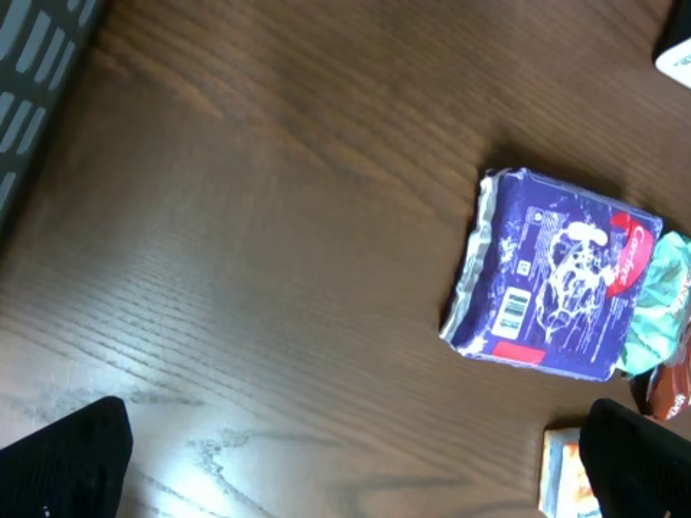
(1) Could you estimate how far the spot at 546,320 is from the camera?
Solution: Around 30.5cm.
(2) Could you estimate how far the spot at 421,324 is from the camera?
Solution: Around 35.1cm.
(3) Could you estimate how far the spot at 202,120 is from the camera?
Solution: Around 30.2cm.
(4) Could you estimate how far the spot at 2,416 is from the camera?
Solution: Around 29.9cm.
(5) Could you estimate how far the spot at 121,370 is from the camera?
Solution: Around 31.1cm.
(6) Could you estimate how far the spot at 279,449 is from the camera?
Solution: Around 34.0cm.
